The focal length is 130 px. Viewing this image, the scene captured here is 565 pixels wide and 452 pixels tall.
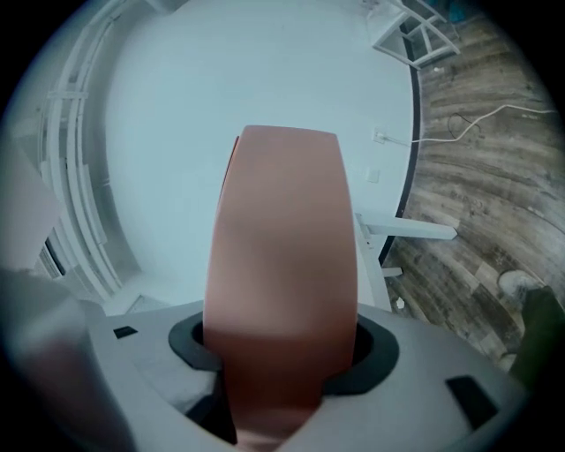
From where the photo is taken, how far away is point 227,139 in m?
0.62

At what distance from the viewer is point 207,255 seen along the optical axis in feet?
3.20

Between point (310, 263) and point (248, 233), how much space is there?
33 mm

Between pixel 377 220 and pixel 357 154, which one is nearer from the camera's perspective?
pixel 377 220

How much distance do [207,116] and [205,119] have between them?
0.058 feet

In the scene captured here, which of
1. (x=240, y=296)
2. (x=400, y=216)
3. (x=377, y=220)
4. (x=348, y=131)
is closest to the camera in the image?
(x=240, y=296)

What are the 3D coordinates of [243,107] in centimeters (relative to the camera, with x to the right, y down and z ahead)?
(-20.6, -61.3, 54.7)

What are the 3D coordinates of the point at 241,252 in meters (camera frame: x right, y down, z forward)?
(-0.019, 0.013, 0.061)

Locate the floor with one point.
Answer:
(494, 160)

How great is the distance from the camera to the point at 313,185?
0.07m

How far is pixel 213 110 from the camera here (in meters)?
0.55

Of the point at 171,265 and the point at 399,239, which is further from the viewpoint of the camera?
the point at 171,265

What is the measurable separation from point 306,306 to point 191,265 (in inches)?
52.40

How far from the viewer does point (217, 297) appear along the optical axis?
53 mm

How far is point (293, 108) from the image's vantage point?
0.55 meters

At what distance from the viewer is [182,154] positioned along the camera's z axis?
2.126ft

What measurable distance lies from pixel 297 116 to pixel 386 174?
624mm

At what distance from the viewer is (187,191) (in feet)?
2.47
